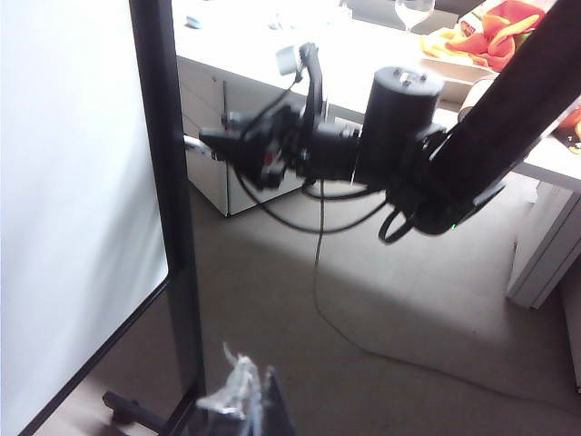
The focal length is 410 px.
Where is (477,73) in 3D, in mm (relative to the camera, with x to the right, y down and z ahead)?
(360, -293, 831)

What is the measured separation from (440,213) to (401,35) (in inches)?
37.70

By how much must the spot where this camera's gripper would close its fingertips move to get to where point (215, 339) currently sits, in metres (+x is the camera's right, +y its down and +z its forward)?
(-0.239, 0.323, 1.144)

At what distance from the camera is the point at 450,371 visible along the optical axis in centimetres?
122.9

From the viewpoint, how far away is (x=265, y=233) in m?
1.62

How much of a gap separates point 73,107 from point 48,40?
5.3 centimetres

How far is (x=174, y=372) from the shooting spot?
1161 mm

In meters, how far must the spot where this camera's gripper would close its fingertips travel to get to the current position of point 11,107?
0.28

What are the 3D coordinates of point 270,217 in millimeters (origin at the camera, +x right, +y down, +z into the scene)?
(-113, -7, 1698)

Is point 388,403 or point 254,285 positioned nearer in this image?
point 388,403

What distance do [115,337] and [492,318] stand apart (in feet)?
4.17

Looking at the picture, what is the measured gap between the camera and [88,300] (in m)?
0.41

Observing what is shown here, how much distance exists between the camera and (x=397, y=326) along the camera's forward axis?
1.33 metres

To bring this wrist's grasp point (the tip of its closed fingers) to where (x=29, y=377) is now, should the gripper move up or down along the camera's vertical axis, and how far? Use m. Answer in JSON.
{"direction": "down", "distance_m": 0.103}

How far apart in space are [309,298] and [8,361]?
109.6 cm

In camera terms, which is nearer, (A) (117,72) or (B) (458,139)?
(B) (458,139)

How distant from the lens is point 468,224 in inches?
69.54

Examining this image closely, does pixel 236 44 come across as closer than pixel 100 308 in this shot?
No

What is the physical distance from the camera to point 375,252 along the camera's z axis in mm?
1590

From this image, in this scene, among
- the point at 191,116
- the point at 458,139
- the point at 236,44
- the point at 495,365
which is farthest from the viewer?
the point at 191,116

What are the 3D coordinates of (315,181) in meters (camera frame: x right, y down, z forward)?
(0.018, -0.039, 0.427)

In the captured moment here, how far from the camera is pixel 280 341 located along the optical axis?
1.25 m

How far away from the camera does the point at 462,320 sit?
1.38 metres

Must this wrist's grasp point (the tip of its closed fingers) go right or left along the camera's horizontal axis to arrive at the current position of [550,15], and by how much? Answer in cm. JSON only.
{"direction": "right", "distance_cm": 16.3}

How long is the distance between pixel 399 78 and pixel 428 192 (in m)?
0.10

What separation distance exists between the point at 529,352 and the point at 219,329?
973 millimetres

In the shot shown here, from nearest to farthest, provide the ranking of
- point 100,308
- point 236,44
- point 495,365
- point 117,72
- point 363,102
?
point 117,72
point 100,308
point 363,102
point 236,44
point 495,365
